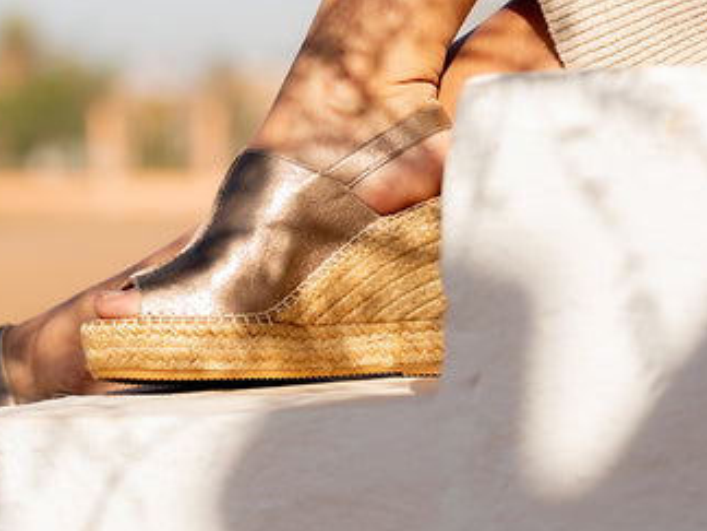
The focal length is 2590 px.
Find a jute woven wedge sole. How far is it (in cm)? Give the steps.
Location: (302, 326)
Edge pixels: (92, 370), (441, 287)
Apparent size = sqrt((441 - 92)^2 + (370 - 287)^2) = 359 px
Real size: about 18.4 cm
Depth = focal length * real size / apparent size = 2590 * 18.4 / 359 = 132.7 cm
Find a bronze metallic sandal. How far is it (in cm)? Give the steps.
Location: (293, 280)
Edge pixels: (88, 359), (437, 223)
Apparent size = sqrt((437 - 88)^2 + (359 - 223)^2) = 375 px
Real size: about 19.1 cm
Depth = focal length * real size / apparent size = 2590 * 19.1 / 375 = 131.9 cm
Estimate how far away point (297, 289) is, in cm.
131.7
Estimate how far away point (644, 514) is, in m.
1.096
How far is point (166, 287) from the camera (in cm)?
129.6
